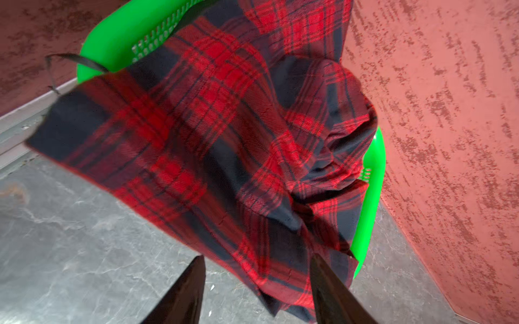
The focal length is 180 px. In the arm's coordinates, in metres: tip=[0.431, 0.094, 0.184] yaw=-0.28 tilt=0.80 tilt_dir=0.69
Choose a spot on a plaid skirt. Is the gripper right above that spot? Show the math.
Plaid skirt: pixel (224, 126)
Spot straight below the gripper: (232, 250)
Offset right in the image ≈ -0.001 m
Offset up in the image ≈ 0.085 m
Image right, in the arm's axes = (cos(yaw), sin(yaw)) = (cos(-0.28), sin(-0.28)) = (0.961, -0.276)
Image up, in the arm's axes = (-sin(yaw), cos(yaw)) = (0.276, 0.961)
Move = offset right · image right + offset up · image up = -0.001 · (0.961, -0.276) + 0.085 · (0.276, 0.961) = (0.022, 0.082) m
Goal = tip + move = (0.431, 0.094) + (0.022, 0.082) = (0.453, 0.176) m
Length of the move = √(0.022² + 0.082²) = 0.085 m
Lined up (within 0.02 m)? 0.085 ≥ 0.02, so no
